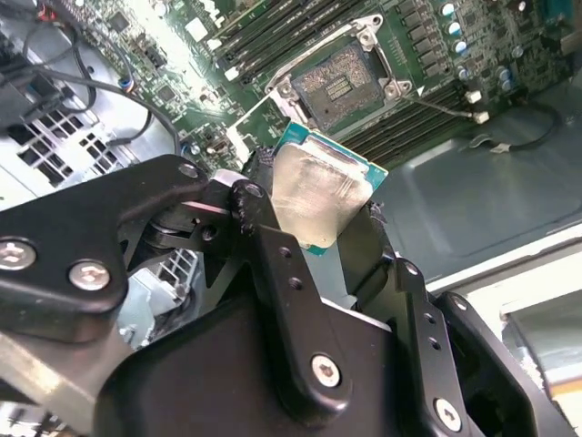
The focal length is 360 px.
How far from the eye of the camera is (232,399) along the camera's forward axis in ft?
0.19

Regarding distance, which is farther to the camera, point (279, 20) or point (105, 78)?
point (105, 78)

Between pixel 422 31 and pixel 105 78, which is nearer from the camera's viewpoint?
pixel 422 31

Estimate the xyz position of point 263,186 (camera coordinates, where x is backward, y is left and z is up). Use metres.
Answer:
(-0.125, 0.009, 0.011)

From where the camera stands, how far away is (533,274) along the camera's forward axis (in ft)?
0.66

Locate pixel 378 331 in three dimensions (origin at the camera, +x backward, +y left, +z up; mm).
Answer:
(-89, -22, -29)

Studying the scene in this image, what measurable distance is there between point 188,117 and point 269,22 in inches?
4.06

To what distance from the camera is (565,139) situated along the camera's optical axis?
24.3 cm

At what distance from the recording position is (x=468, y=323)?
104 millimetres

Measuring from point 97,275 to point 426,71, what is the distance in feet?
0.93

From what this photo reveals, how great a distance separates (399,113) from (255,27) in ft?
0.44

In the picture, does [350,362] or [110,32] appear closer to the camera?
[350,362]

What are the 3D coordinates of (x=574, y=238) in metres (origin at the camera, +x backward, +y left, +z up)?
(-0.188, -0.151, -0.012)

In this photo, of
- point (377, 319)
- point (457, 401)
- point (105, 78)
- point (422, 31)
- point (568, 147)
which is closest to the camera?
point (457, 401)

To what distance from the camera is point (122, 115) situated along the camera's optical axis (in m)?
0.32

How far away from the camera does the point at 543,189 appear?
0.742 feet

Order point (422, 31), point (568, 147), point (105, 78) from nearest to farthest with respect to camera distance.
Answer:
point (568, 147), point (422, 31), point (105, 78)

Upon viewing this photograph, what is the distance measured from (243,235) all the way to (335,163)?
0.06m

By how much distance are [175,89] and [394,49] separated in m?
0.17

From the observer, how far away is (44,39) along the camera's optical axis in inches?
10.85

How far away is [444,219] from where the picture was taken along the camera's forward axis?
256mm

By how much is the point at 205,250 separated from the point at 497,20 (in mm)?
278

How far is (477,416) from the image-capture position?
0.09 meters
